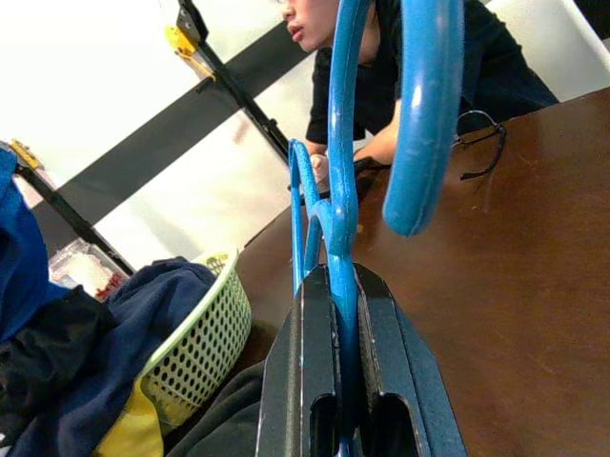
**Question:** Please tell me the depth of the point at <577, 200> as seen from the camera.
**Answer:** 10.8 inches.

**Question:** I'd like to know which is nearer the camera: the point at <138, 367> or the point at <352, 72>.
**Answer:** The point at <352, 72>.

**Question:** What's the camera depth reading for the point at <563, 300>?
**Answer:** 8.4 inches.

